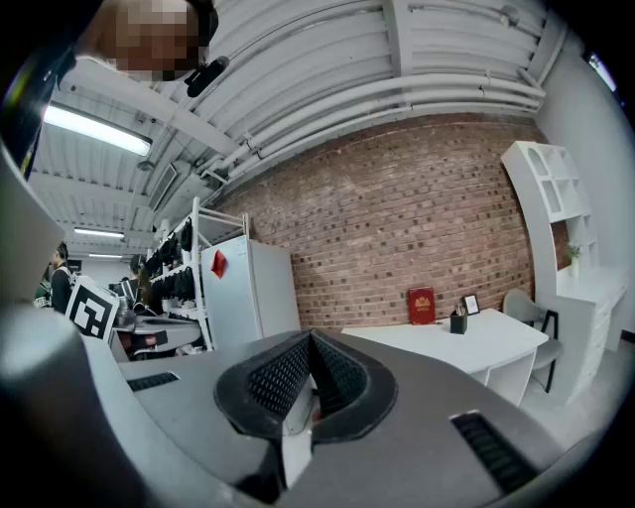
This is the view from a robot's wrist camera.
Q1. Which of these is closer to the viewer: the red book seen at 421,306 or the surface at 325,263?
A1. The red book seen at 421,306.

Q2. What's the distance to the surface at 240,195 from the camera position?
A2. 170.4 cm.

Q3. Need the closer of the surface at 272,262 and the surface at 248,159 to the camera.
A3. The surface at 272,262.

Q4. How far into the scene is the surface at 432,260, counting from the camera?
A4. 94.3 cm.

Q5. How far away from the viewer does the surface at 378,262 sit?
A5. 109.5 cm.

